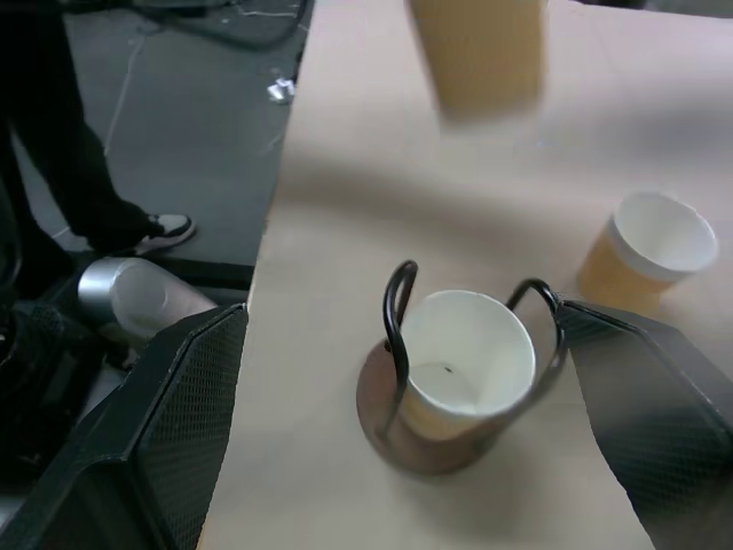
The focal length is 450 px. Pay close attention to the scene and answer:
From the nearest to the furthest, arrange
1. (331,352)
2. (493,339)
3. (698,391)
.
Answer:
(698,391) < (493,339) < (331,352)

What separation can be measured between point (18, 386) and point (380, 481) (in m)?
0.30

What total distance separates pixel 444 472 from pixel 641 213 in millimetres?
233

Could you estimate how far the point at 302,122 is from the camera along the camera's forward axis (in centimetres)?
47.8

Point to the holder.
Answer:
(401, 437)

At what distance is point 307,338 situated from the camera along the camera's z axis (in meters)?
0.34

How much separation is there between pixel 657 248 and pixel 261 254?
0.31m

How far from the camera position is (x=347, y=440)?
0.30 meters

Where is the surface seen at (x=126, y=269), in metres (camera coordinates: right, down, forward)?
(-0.230, -0.008, 0.440)

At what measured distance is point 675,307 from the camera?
0.37 m

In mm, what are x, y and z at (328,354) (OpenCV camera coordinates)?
(-25, 56, 330)

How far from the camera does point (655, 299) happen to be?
13.01 inches

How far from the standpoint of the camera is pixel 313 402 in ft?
1.01

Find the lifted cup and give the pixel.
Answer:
(477, 52)

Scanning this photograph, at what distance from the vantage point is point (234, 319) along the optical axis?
94 mm

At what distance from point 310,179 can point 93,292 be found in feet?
0.77

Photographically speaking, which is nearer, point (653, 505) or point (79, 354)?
point (653, 505)

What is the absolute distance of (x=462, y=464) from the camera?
0.29 metres

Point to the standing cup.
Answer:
(648, 251)

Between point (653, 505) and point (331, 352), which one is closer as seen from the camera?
point (653, 505)
